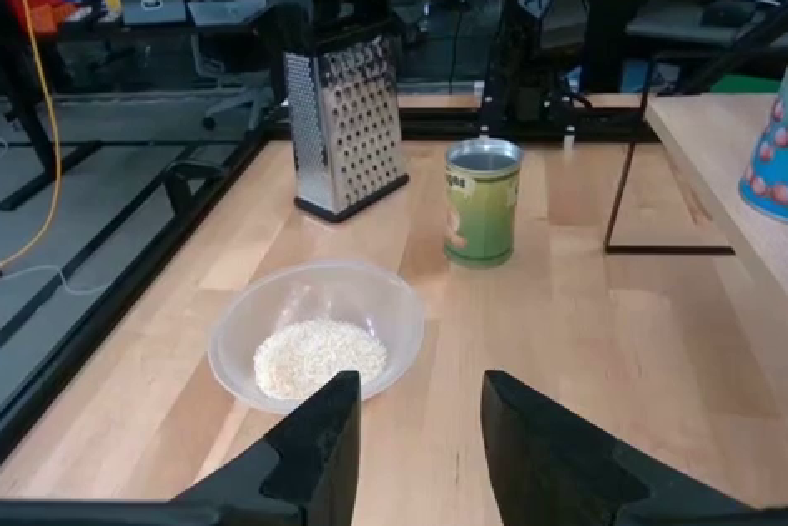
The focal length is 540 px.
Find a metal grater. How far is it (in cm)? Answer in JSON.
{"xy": [339, 80], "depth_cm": 52.4}
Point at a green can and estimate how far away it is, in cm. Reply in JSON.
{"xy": [484, 160], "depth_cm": 48.1}
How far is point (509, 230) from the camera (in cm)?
49.2
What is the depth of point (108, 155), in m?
3.021
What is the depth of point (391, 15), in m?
0.545
